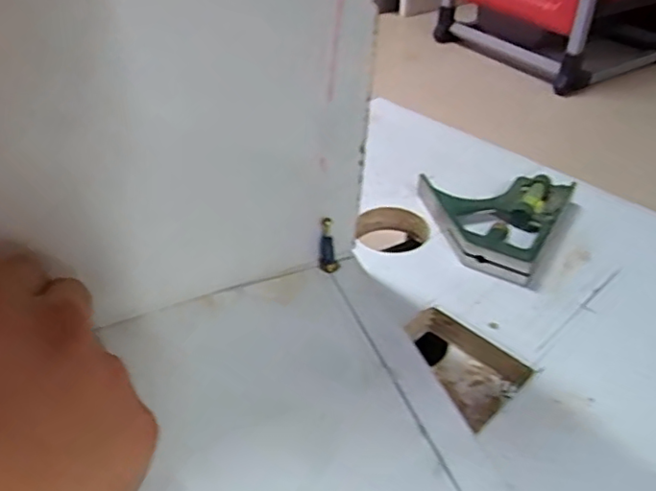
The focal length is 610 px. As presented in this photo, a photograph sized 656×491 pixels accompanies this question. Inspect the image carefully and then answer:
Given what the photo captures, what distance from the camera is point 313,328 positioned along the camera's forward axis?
301mm

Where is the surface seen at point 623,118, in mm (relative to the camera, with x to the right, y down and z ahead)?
(522, -225, 1077)

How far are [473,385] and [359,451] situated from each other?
9.7cm

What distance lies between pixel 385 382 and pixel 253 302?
0.273ft

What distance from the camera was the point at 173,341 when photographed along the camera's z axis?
0.943 ft

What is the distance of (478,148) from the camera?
0.47 metres

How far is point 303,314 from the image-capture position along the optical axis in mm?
310

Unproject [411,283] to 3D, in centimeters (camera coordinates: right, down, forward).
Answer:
(4.9, 2.2, 35.5)

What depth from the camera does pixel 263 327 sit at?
30.1cm

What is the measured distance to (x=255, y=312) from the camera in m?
0.31

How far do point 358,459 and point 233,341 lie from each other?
84mm

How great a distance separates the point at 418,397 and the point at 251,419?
0.07 metres

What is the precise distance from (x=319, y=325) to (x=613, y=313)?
0.544 ft

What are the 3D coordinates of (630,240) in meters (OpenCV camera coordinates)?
(0.187, -0.003, 0.377)

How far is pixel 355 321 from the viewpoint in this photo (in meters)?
0.30

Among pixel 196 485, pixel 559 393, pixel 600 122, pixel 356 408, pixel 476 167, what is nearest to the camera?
pixel 196 485

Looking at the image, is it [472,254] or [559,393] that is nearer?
[559,393]

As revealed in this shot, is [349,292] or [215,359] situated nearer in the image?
[215,359]

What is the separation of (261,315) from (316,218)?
58 millimetres

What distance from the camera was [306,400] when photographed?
0.27 meters

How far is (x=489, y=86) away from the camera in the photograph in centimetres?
127.8

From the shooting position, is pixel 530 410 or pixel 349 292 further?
pixel 349 292

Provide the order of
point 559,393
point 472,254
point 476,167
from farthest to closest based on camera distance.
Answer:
point 476,167 > point 472,254 > point 559,393
